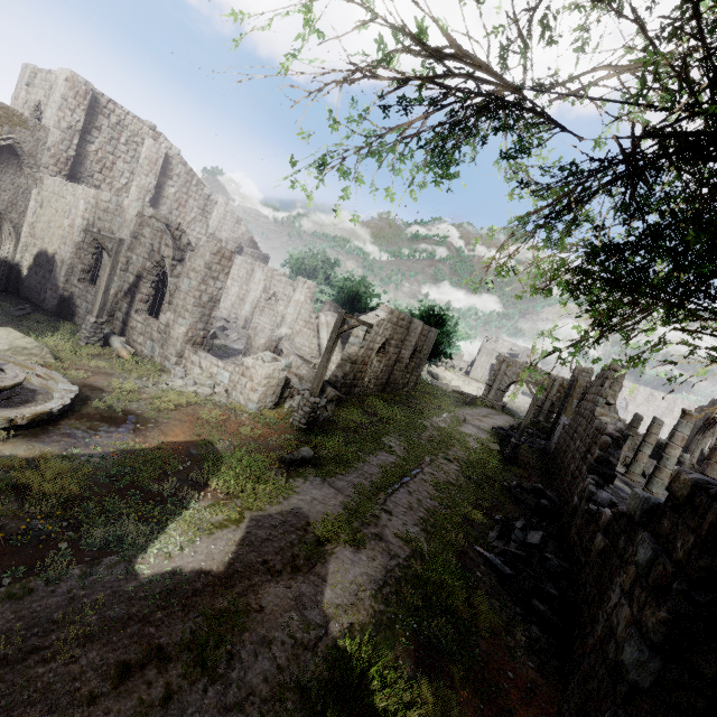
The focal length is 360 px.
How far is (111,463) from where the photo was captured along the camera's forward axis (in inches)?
308

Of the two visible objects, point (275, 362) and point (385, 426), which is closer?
point (275, 362)

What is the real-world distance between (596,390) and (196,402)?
57.9 ft

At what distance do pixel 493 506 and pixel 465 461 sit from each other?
3.56 m

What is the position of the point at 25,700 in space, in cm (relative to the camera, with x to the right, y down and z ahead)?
(-346, 356, 372)

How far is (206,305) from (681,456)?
33.8 metres

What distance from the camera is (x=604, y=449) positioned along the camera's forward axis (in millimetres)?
11758

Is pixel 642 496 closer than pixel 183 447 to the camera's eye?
Yes

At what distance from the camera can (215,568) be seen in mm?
6129

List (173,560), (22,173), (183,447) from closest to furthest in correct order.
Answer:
(173,560) < (183,447) < (22,173)

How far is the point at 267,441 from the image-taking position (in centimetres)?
1163

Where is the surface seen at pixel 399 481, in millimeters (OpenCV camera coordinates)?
(1398, 4194, 12258)

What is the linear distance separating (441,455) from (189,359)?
1206 centimetres

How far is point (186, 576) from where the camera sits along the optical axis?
19.0 ft

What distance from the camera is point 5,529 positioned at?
18.1 feet

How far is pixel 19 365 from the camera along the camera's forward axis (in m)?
9.93

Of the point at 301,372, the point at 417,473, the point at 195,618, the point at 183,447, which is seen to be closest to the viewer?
the point at 195,618

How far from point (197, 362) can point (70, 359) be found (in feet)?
13.9

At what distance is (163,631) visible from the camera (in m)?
4.86

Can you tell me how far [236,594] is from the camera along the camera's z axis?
581cm

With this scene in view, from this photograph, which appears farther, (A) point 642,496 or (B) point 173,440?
(B) point 173,440

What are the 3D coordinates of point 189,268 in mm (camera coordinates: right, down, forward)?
(-7183, -3842, 15273)

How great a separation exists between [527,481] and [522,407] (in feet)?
117
